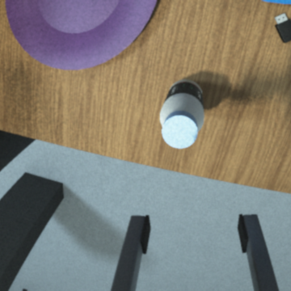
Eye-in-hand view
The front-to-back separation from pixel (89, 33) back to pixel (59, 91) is 4.8 cm.
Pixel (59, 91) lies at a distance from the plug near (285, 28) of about 30.4 cm.
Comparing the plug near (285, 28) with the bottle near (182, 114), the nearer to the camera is the bottle.
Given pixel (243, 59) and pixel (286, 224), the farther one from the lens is pixel (286, 224).
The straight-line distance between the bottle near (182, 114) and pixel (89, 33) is 17.5 cm.
